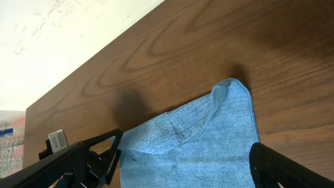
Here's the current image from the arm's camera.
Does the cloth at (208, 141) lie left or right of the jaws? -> right
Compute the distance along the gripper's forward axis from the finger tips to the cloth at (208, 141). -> 15.0 cm
